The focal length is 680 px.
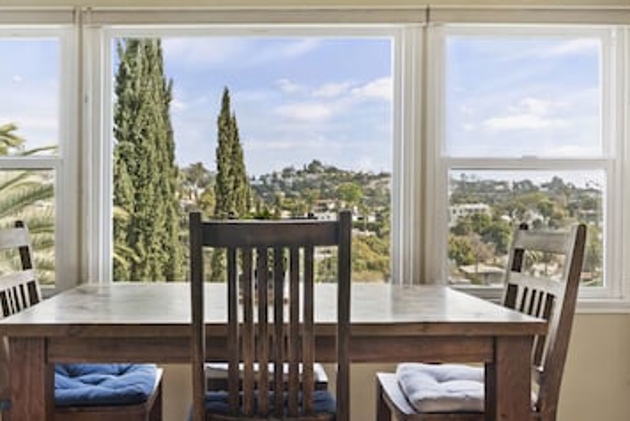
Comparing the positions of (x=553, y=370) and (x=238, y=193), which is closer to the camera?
(x=553, y=370)

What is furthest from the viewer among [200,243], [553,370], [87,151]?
[87,151]

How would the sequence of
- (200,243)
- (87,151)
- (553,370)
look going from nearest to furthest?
1. (200,243)
2. (553,370)
3. (87,151)

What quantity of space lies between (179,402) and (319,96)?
1.58 m

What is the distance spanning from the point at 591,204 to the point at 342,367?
2092 mm

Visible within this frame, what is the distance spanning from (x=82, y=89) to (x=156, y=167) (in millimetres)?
492

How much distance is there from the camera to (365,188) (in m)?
3.25

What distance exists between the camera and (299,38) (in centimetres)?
322

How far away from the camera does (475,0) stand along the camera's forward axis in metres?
3.19

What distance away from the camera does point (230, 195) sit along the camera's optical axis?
10.5 ft

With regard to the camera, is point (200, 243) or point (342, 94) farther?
point (342, 94)

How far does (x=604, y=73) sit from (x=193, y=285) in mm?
2510

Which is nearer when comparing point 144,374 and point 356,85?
point 144,374

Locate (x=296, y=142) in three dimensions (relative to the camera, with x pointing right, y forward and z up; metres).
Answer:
(-0.09, 3.24, 0.32)

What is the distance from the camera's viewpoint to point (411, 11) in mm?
3146

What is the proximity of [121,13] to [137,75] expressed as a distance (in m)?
0.29

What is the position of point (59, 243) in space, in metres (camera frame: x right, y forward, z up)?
(-1.19, 3.07, -0.15)

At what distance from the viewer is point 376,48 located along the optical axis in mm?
3251

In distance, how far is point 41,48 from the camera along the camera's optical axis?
3.13m

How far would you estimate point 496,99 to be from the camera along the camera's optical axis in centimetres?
330

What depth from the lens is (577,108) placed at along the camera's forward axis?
3327 mm

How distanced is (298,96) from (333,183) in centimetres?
45

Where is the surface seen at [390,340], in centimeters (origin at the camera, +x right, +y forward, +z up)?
(21, 189, -36)
